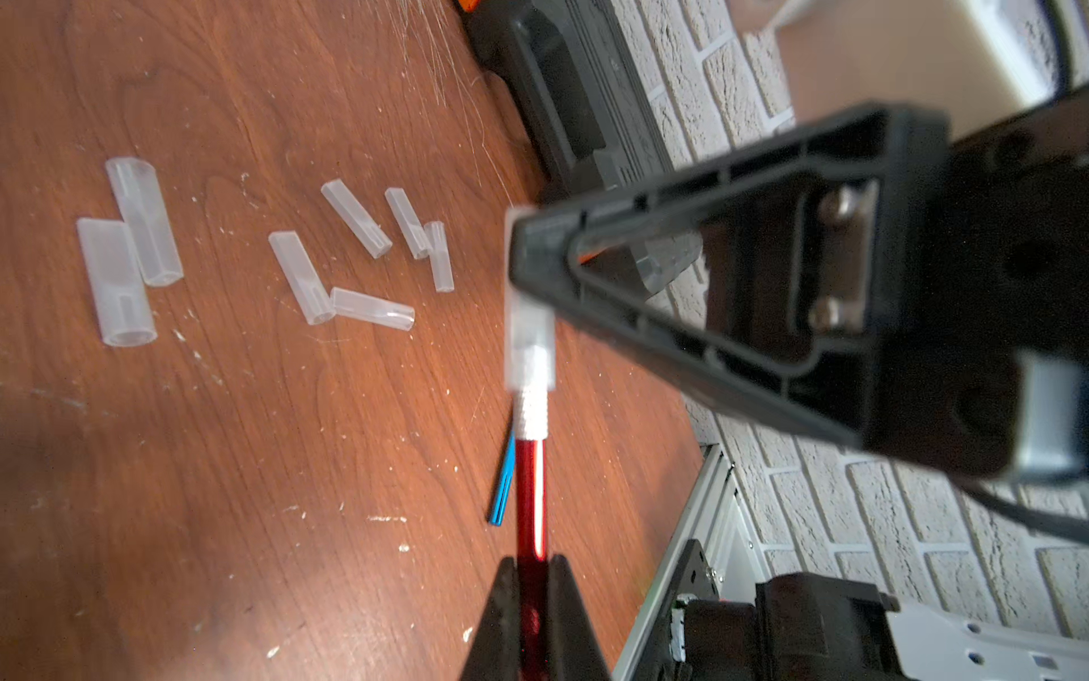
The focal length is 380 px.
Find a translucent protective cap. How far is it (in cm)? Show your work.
Location: (126, 324)
Endpoints: (102, 220), (131, 346)
Apparent size = √((131 - 102)² + (346 - 220)²) = 129 px
True size ≈ 4.1 cm
Depth = focal length · true size / apparent size = 380 · 4.1 / 129 = 12.1 cm
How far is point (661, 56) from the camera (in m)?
0.53
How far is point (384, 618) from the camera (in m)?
0.17
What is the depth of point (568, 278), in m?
0.09
